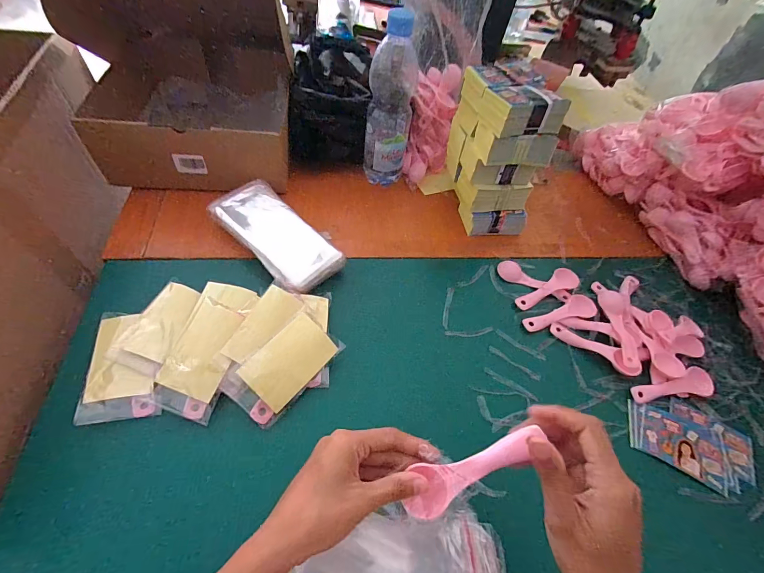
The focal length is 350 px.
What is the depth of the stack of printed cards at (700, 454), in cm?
41.1
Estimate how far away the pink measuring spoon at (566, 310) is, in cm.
49.6
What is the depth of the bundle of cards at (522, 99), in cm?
48.3
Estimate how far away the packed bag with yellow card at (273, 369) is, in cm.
37.9
